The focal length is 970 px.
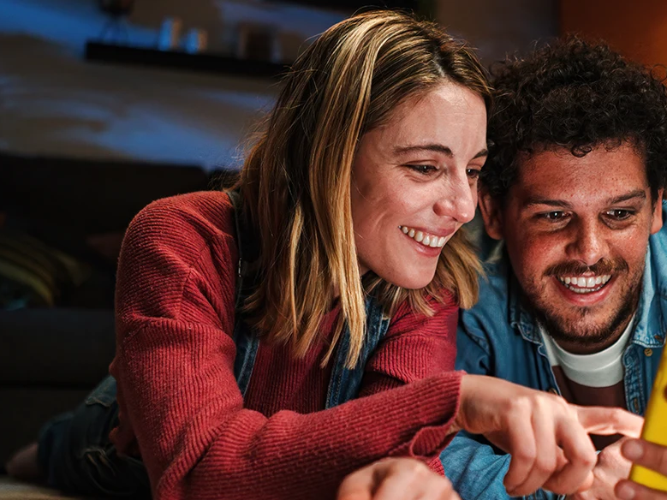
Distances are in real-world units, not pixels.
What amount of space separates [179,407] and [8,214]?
2.45m

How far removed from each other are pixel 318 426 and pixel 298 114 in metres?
0.49

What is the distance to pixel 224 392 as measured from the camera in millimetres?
881

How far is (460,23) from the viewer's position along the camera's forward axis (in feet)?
13.3

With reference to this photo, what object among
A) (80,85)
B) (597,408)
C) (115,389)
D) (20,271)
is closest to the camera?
(597,408)

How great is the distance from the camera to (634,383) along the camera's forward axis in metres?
1.30

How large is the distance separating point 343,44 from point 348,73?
0.05 metres

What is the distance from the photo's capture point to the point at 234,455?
0.82m

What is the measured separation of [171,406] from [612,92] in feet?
2.56

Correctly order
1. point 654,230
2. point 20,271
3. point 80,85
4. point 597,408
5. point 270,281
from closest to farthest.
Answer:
1. point 597,408
2. point 270,281
3. point 654,230
4. point 20,271
5. point 80,85

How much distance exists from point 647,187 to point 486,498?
0.51 meters

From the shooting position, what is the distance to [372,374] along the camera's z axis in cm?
113

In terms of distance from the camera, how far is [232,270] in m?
1.10

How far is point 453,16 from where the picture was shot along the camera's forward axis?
4071 millimetres

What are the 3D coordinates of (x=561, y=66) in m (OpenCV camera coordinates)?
(0.33, -0.27, 1.40)

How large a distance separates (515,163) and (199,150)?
8.56 ft

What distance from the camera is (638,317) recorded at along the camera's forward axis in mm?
1304

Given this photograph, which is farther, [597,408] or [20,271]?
[20,271]

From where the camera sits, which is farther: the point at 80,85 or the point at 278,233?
the point at 80,85

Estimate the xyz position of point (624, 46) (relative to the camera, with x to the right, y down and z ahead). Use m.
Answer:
(0.99, -0.69, 3.23)

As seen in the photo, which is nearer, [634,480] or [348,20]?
[634,480]

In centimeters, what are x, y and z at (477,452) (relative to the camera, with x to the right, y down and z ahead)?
(17, 23, 111)

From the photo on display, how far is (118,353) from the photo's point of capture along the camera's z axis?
1.02 metres
